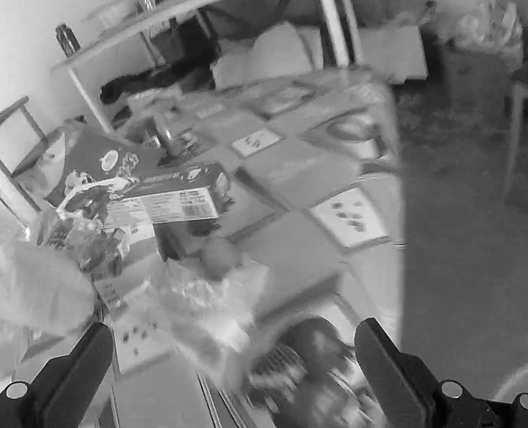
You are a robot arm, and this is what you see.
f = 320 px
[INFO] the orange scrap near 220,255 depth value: 25.5 cm
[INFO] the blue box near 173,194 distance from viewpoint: 27.0 cm
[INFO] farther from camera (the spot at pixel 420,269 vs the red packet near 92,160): The spot at pixel 420,269
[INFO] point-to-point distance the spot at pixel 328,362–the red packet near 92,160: 40.8 cm
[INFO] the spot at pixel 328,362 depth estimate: 17.7 cm
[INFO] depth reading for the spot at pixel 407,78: 143.3 cm
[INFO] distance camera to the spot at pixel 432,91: 139.0 cm
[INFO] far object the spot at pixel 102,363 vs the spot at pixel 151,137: The spot at pixel 151,137
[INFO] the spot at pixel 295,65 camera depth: 135.0 cm
